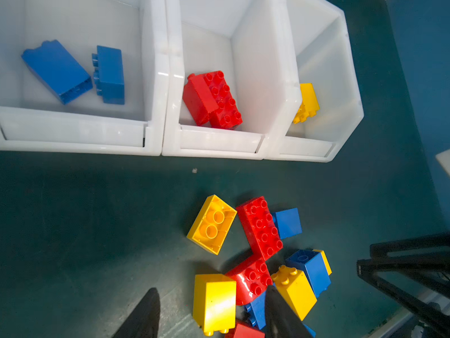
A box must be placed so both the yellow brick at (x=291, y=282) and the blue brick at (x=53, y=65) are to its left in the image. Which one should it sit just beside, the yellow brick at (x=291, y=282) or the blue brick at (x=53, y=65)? The yellow brick.
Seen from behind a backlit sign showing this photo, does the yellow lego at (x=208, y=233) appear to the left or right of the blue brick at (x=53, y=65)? Left.
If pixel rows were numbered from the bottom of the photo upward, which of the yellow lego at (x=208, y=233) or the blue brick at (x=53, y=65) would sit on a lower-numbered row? The yellow lego.
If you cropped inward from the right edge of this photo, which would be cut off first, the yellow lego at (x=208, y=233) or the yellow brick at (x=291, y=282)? The yellow brick.
